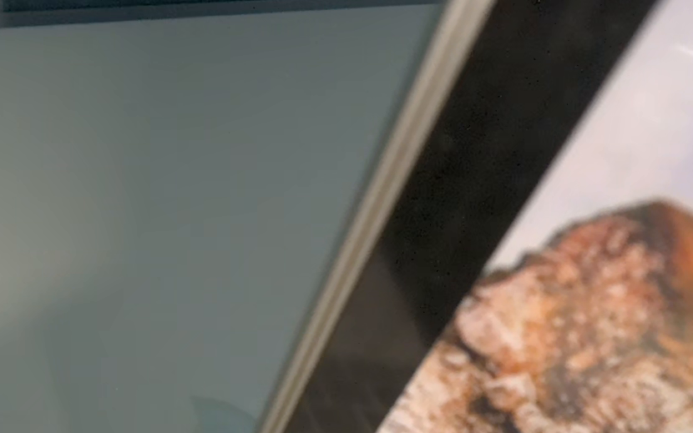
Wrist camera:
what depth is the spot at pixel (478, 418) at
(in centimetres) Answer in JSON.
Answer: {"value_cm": 6.6}
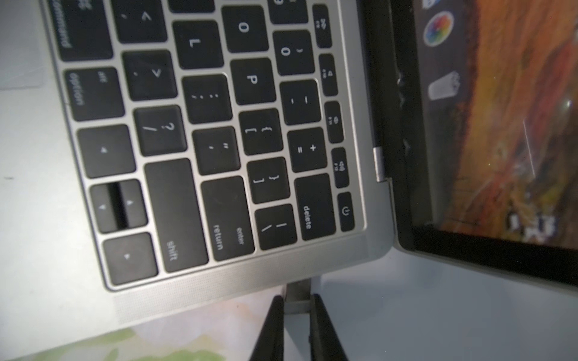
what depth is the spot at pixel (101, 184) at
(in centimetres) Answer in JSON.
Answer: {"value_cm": 7.1}
